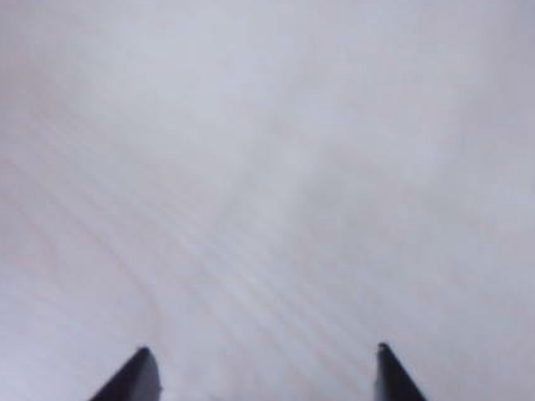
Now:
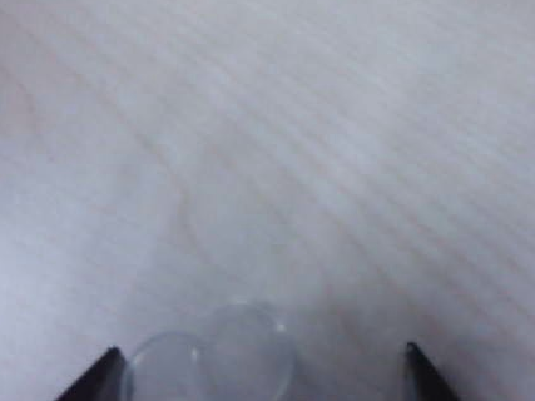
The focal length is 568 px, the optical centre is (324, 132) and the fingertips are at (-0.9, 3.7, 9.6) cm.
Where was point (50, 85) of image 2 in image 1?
[68, 235]
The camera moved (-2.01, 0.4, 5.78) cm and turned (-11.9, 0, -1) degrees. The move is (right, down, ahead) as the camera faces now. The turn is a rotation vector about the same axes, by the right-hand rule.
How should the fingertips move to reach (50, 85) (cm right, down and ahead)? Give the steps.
Same point in image 1: (68, 235)
Lens distortion: small, but the point shifts too little to triangulate reliably
Depth ≈ 14.2 cm
Right of the camera = (x - centre x) · depth / focal length = (50 - 324) · 14.2 / 568 = -6.8 cm
Down from the camera = (y - centre y) · depth / focal length = (85 - 132) · 14.2 / 568 = -1.2 cm
Offset = (right, down, depth) - fingertips = (-6.8, -1.2, 14.2) - (-0.9, 3.7, 9.6) = (-5.9, -4.9, 4.6) cm
Between the fingers? no
